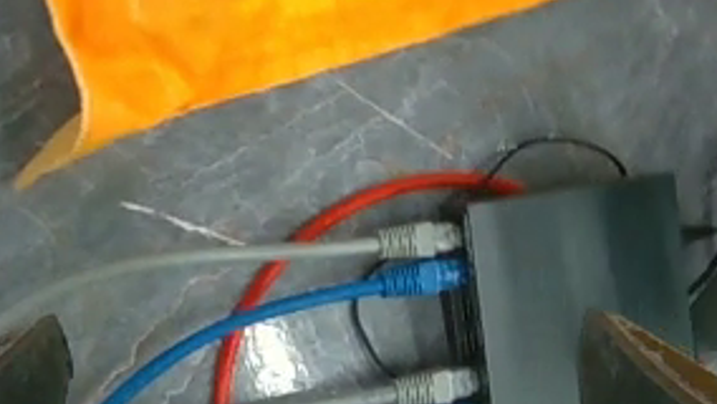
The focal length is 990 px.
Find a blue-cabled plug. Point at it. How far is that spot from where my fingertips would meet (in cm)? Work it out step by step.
Where the fingertips would meet: at (318, 337), depth ≈ 14.9 cm
Blue-cabled plug: at (443, 273), depth ≈ 38.5 cm
Ahead = object depth - fingertip depth = 38.5 - 14.9 = 23.6 cm
Right of the fingertips ≈ 4.6 cm
Down from the fingertips ≈ 0.5 cm
Total distance = √(ahead² + right² + down²) = √(23.6² + 4.6² + 0.5²) = 24.0 cm
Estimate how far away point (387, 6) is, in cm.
42.1
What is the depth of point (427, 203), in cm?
42.1
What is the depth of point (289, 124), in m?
0.402
